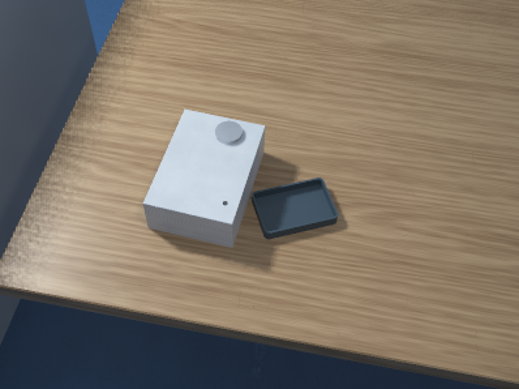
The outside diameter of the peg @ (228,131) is 39 mm.
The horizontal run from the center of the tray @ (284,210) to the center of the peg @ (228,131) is 132 mm.
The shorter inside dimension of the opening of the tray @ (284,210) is 68 mm.
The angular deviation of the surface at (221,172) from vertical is 90°.
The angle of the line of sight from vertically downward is 36°.
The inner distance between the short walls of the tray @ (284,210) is 102 mm.
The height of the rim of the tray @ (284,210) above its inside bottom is 13 mm.
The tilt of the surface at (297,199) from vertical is 90°.
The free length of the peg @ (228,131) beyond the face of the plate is 6 mm.
